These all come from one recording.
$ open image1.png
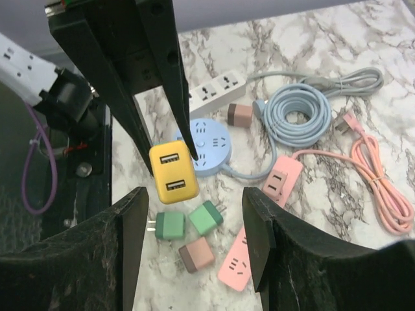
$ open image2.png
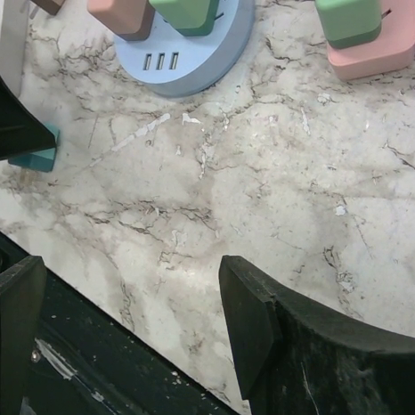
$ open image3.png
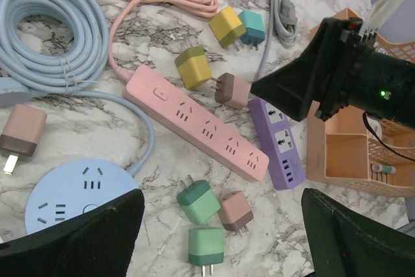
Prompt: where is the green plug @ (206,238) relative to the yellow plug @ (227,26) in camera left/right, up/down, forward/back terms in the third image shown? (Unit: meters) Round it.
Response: Left 0.02 m / down 0.30 m / back 0.06 m

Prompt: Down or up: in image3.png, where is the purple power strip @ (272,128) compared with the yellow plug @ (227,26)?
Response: Down

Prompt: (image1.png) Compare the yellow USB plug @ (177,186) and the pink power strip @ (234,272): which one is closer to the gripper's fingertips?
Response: The yellow USB plug

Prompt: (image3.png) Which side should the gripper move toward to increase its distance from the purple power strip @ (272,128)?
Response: Left

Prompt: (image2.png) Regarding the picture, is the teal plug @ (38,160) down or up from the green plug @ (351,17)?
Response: Down

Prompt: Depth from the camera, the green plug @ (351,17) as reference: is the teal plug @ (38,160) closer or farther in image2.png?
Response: Farther

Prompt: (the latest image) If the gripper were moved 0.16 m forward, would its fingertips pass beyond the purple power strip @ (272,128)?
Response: No

